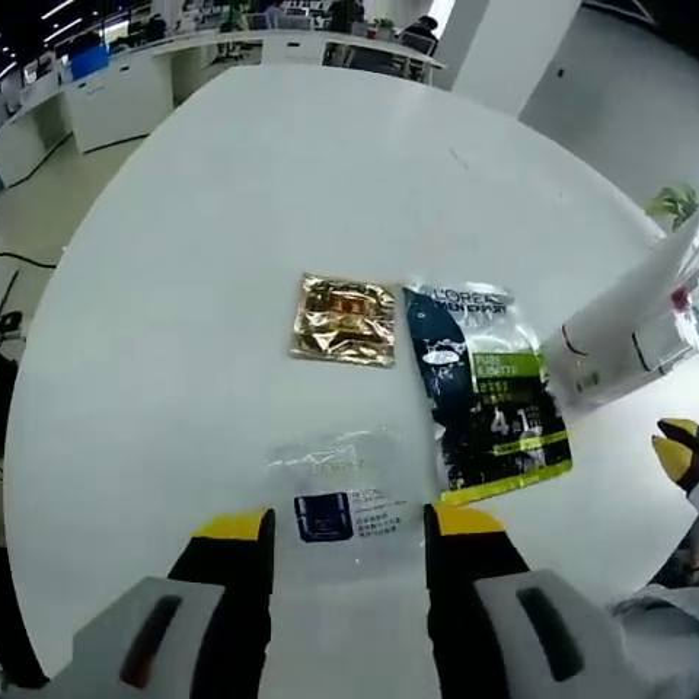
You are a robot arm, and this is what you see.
From the camera, how far is the white round table at column 198, row 233? Reply in plain English. Write absent for anything that's not in the picture. I'd estimate 0.206 m.
Where in the image do you see the dark green sachet, and how far from the camera (in m)? Write absent for anything that's not in the picture. column 484, row 386, 0.188 m
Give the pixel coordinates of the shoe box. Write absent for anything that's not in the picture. absent
Locate the gold sachet and estimate the distance from the camera (m). Write absent for anything that's not in the picture. column 342, row 318, 0.194 m
